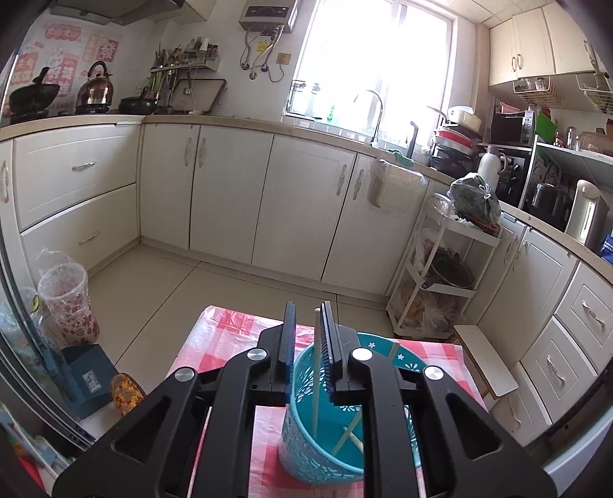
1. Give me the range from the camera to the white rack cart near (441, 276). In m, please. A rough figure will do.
0.91 m
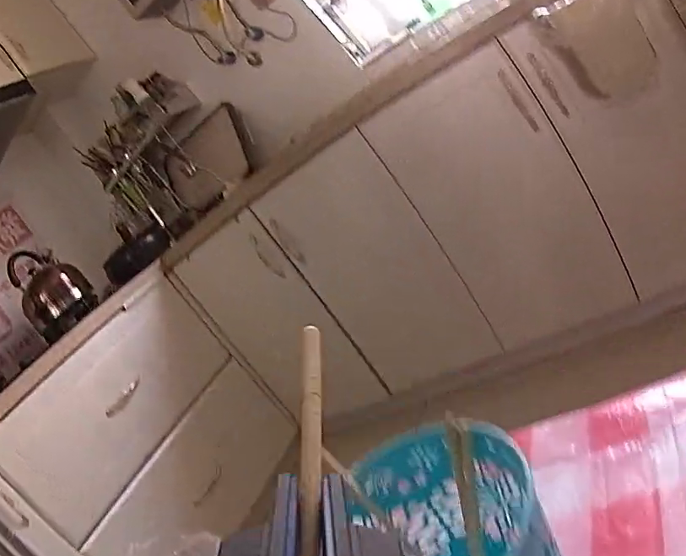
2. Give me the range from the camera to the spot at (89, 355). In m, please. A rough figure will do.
1.20 m
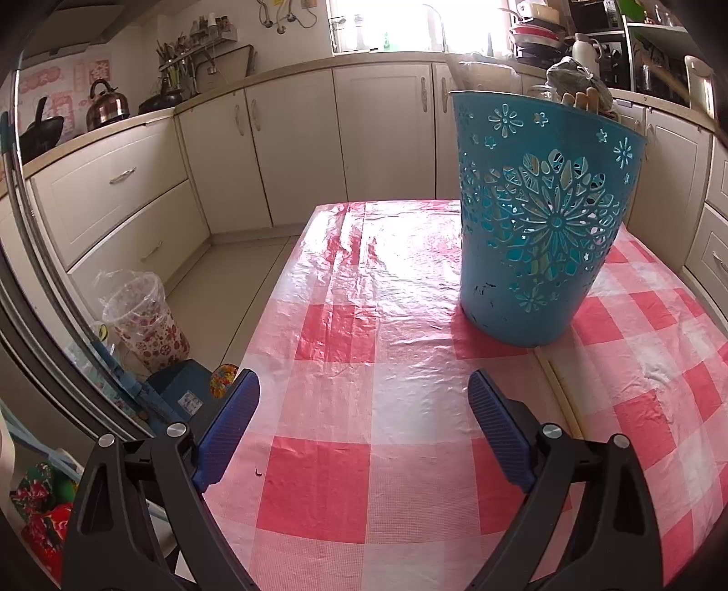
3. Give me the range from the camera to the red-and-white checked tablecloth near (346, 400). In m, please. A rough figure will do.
0.16 m
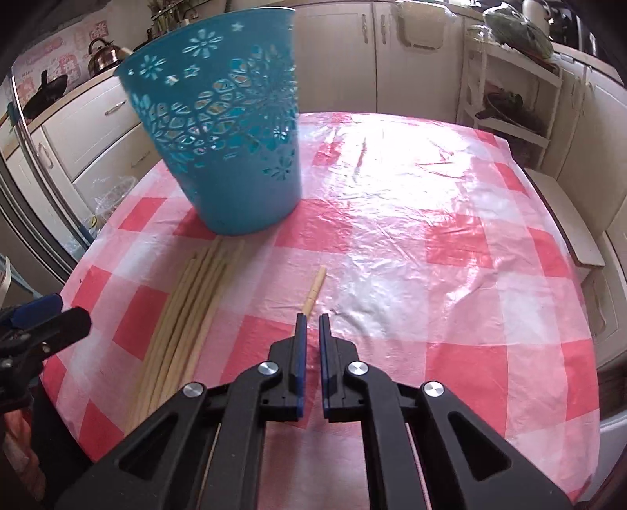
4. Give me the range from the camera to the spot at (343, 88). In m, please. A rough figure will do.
0.86 m
